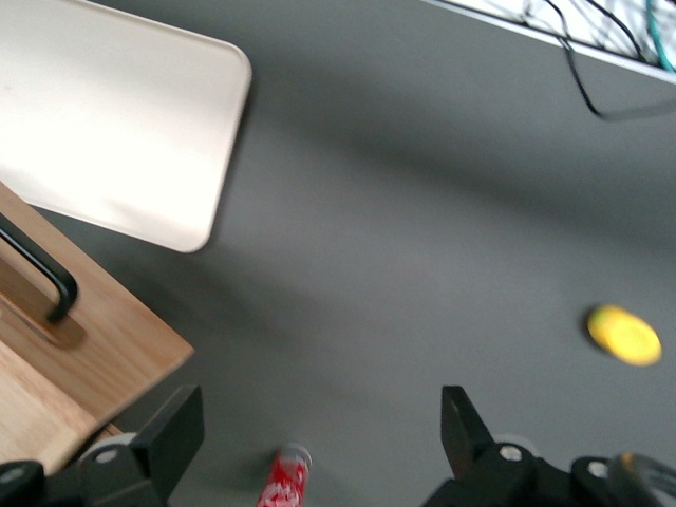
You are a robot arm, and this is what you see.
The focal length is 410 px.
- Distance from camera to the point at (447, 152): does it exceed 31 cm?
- Yes
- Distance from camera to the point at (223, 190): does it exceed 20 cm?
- Yes
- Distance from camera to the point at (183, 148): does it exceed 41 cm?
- Yes
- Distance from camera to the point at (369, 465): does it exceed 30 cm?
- Yes
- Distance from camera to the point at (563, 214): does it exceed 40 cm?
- Yes
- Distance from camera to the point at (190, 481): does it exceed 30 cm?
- Yes
